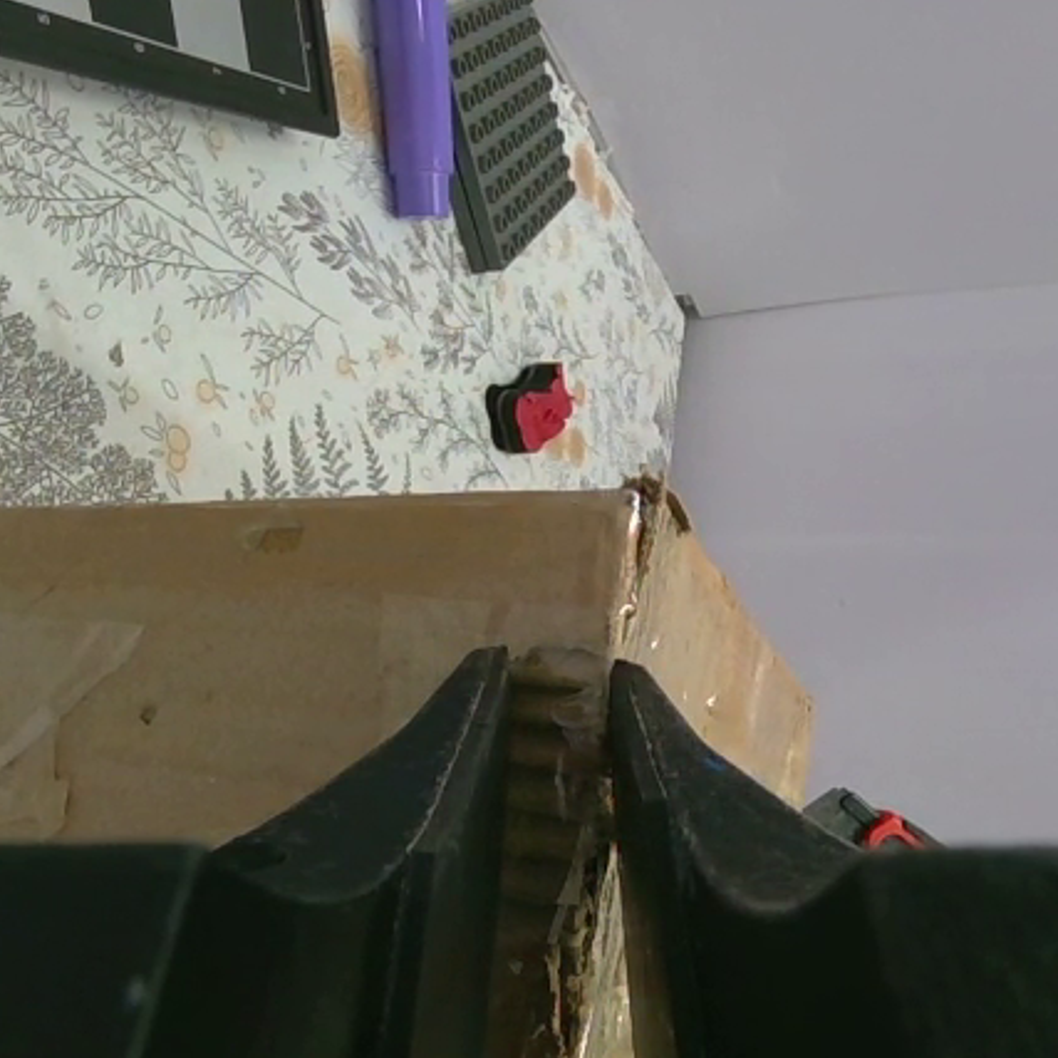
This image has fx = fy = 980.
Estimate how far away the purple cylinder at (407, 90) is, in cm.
45.4
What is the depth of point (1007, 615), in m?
0.783
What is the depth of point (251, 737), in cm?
15.5
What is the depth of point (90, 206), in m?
0.313
